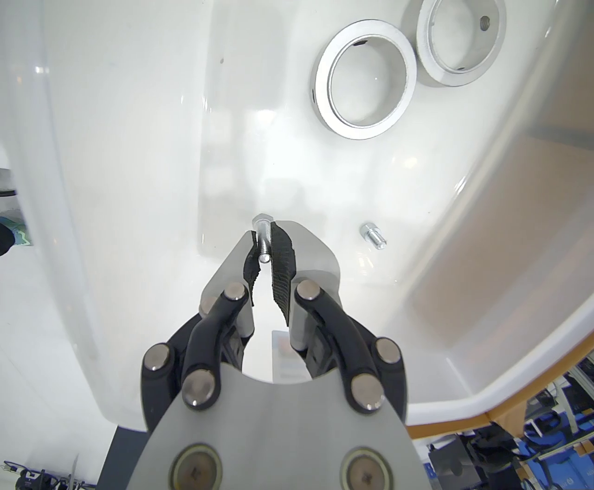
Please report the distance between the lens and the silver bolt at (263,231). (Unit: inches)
The silver bolt at (263,231) sits about 5.0 in away.
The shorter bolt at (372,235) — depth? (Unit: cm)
Roughly 15.4 cm.
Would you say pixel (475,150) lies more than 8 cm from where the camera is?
yes
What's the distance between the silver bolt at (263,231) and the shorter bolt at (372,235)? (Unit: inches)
Around 3.1 in, point to point.
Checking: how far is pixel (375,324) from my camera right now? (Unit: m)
It's 0.206 m away.
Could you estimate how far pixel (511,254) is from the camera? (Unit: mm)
Pixel (511,254) sits about 119 mm away.
